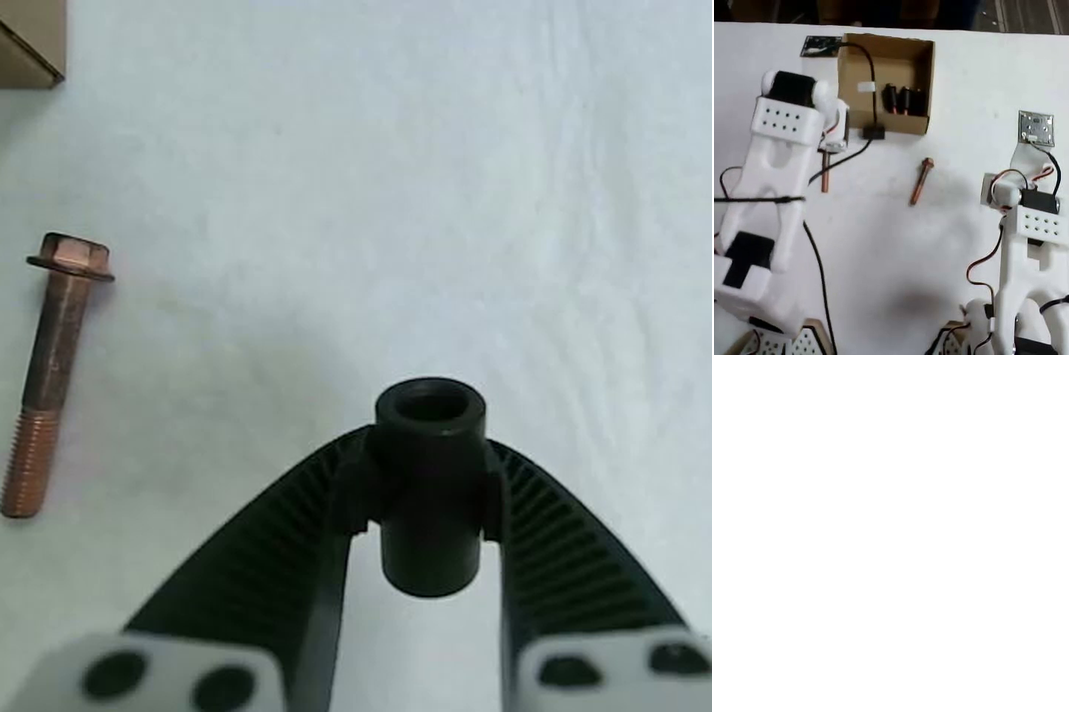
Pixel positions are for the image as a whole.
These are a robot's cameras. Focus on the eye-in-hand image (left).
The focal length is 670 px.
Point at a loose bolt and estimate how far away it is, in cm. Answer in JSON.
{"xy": [52, 374], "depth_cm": 17.6}
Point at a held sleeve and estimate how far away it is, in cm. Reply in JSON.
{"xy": [432, 448], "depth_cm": 11.8}
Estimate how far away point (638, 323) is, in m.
0.182
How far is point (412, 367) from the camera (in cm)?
18.2
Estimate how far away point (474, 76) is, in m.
0.186
